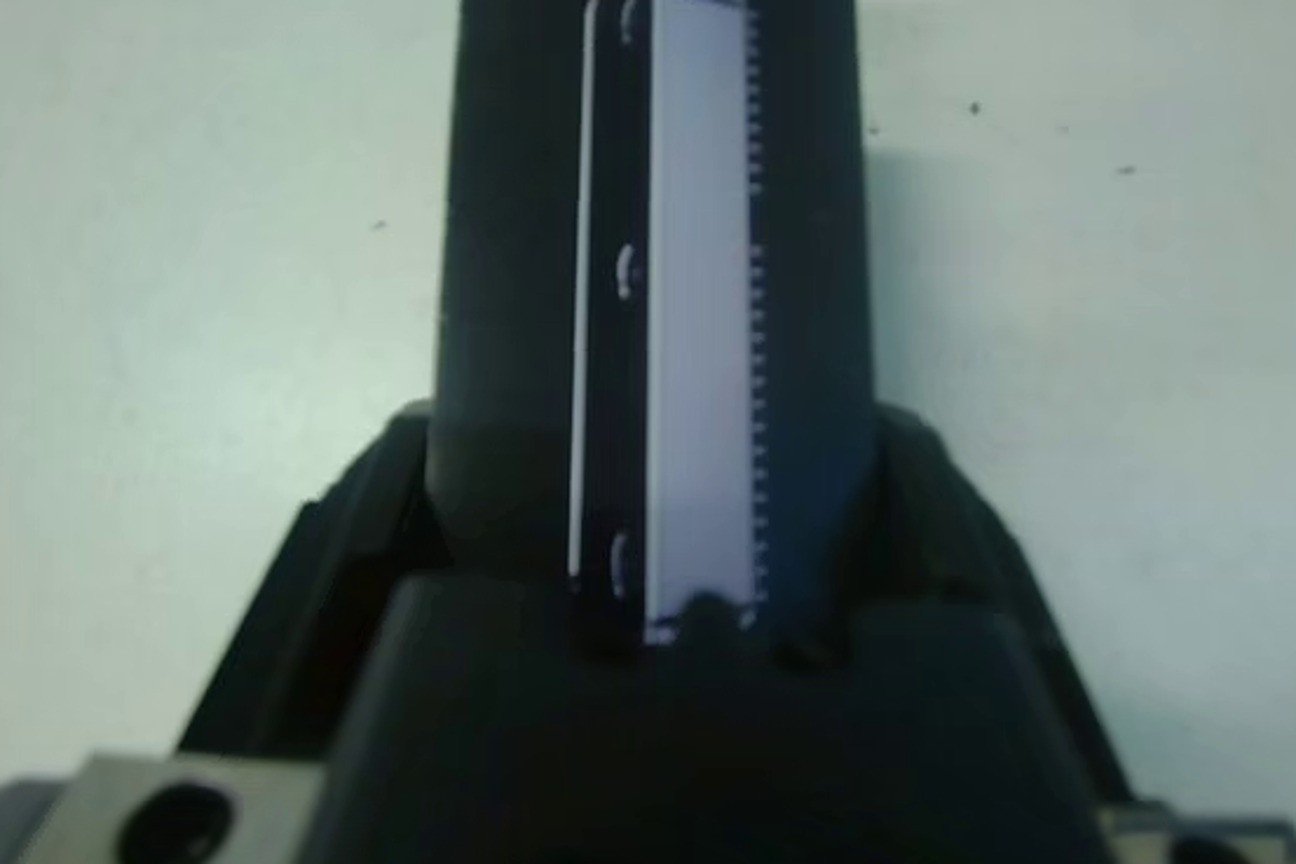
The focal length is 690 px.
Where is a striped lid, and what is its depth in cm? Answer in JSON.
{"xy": [694, 277], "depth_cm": 8.7}
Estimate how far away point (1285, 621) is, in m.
0.117
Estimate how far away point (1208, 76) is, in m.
0.131
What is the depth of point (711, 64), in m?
0.091
